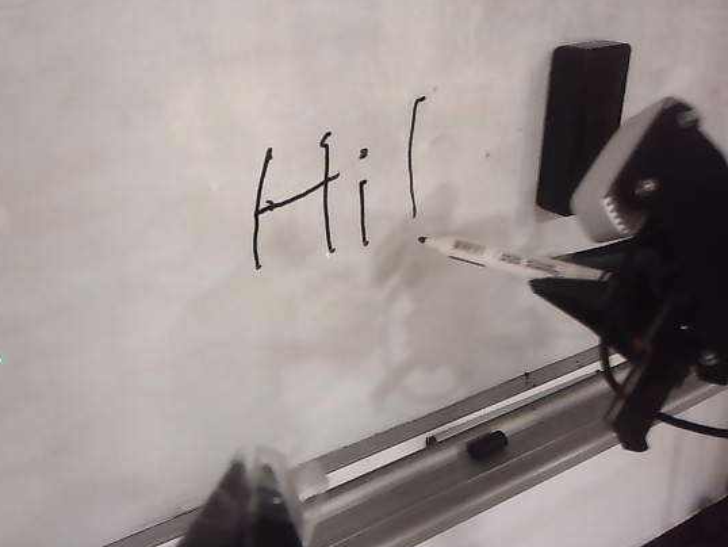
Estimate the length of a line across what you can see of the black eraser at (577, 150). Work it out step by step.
Physical size ≈ 12.3 cm
Opposite edges: (568, 214), (593, 41)
Apparent size = √((593 - 568)² + (214 - 41)²) = 175 px
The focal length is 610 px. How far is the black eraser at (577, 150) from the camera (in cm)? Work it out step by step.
Distance = focal length · physical size / apparent size = 610 · 12.3 / 175 = 42.9 cm
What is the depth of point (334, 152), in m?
0.384
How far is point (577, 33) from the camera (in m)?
0.435
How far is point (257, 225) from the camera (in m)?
0.379
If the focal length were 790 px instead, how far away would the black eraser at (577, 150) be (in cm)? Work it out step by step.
Distance = focal length · physical size / apparent size = 790 · 12.3 / 175 = 55.5 cm
